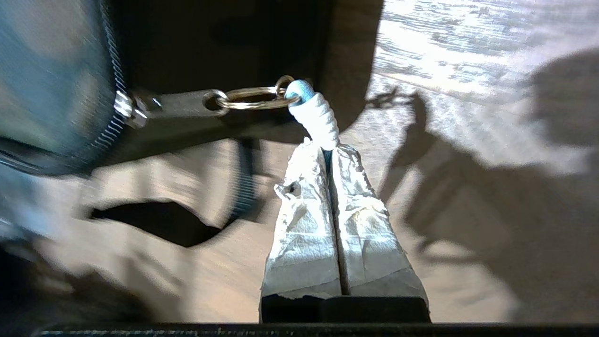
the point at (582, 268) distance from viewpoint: 17 cm
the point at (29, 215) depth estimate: 57 cm
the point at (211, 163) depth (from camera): 30 cm
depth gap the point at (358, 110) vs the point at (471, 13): 5 cm
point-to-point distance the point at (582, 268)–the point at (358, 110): 16 cm
